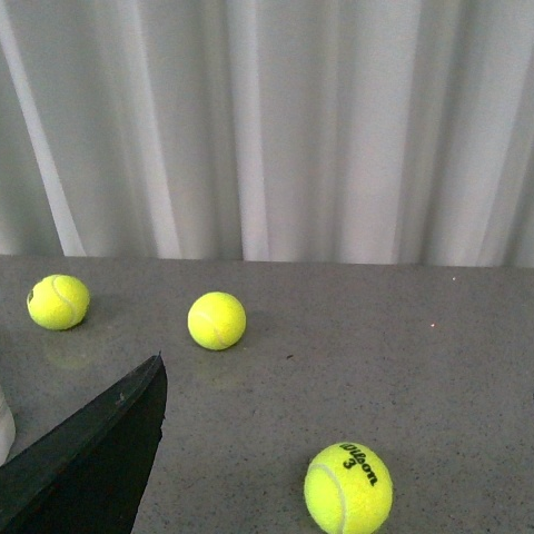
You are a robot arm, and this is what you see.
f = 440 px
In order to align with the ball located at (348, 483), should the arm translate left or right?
Right.

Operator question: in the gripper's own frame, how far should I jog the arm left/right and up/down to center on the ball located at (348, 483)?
1 inch right and 8 inches down.

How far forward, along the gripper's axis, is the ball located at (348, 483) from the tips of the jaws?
5 inches.

